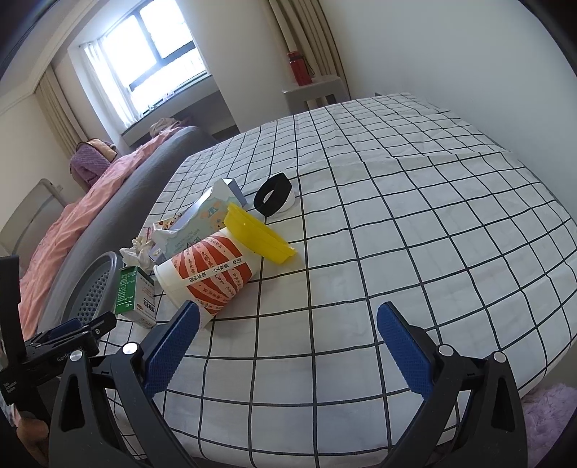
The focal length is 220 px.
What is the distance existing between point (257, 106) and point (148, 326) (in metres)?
2.024

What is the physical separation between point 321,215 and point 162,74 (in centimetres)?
305.1

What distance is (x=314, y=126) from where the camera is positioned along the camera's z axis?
1.476ft

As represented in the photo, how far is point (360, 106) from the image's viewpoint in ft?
1.549

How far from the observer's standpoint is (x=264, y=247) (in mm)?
182

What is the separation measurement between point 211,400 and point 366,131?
45.1 centimetres

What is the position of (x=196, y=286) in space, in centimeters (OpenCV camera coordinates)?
(-7.2, 3.6, 16.1)

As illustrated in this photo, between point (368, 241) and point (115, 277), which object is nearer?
point (368, 241)

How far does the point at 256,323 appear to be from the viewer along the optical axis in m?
0.180

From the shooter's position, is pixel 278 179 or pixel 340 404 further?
pixel 278 179

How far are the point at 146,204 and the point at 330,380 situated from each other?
797mm

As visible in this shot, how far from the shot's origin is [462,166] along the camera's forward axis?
0.219m

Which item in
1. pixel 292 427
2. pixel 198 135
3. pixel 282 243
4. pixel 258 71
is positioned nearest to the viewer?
pixel 292 427

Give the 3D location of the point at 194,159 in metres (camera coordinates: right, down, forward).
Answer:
(-0.268, -0.234, 0.561)

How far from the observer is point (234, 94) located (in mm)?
1634

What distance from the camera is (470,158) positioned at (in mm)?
221

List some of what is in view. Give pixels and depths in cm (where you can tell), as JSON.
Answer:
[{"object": "paper cup", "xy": [212, 274], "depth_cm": 16.9}, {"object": "yellow lid", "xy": [259, 234], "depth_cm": 17.5}, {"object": "black ring", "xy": [272, 194]}]

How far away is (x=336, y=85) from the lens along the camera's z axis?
79.6 cm
